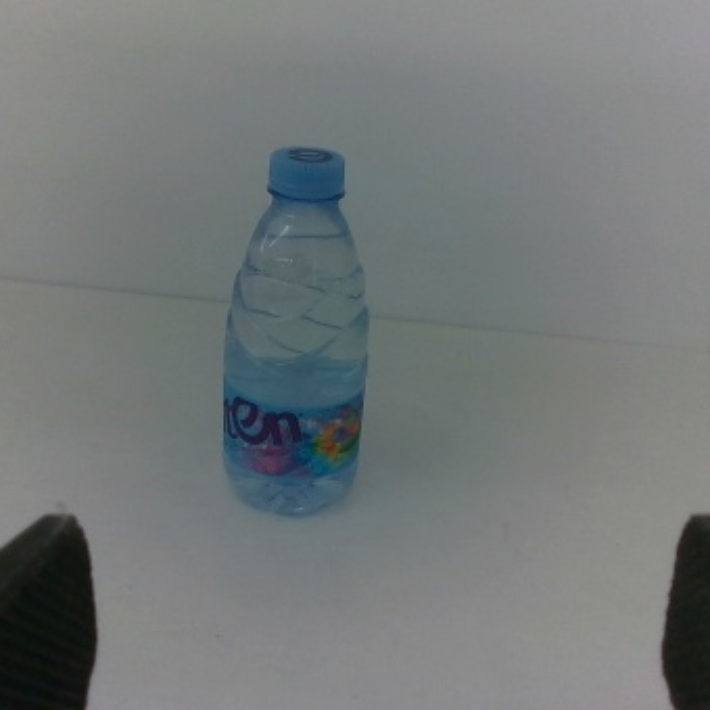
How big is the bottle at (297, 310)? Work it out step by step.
Real size ~ 16.5 cm
Edges: (288, 515), (305, 149)
Apparent size = sqrt((305 - 288)**2 + (515 - 149)**2) = 366 px
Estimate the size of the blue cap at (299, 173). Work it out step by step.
Real size ~ 3.0 cm
Edges: (270, 173), (343, 173)
Apparent size = 343 - 270 = 73 px
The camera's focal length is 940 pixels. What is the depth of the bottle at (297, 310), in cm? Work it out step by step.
Depth = focal length * real size / apparent size = 940 * 16.5 / 366 = 42.4 cm
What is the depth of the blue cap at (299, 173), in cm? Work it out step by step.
Depth = focal length * real size / apparent size = 940 * 3.0 / 73 = 38.6 cm
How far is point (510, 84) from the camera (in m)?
0.60
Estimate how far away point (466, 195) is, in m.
0.63
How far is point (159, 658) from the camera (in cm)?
36.0
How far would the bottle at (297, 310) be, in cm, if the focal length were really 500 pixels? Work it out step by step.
Depth = focal length * real size / apparent size = 500 * 16.5 / 366 = 22.5 cm
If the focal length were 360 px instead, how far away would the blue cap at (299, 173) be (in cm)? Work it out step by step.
Depth = focal length * real size / apparent size = 360 * 3.0 / 73 = 14.8 cm
